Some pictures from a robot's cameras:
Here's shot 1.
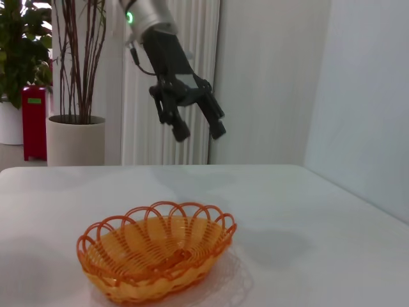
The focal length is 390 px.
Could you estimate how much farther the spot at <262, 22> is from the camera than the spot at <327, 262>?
about 102.6 cm
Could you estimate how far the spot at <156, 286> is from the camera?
about 31.7 cm
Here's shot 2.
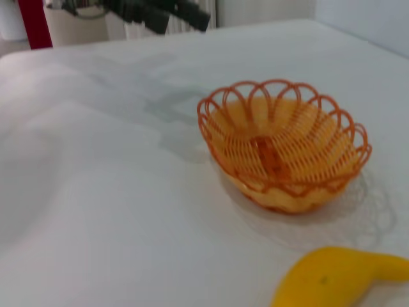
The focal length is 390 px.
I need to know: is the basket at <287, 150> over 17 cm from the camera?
yes
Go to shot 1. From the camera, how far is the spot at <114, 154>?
about 222.2 cm
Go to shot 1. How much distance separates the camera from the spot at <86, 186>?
about 61.1 cm
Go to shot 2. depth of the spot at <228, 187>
about 31.9 cm
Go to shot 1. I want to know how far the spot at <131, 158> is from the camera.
about 209.9 cm
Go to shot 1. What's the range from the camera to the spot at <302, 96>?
about 116.2 cm
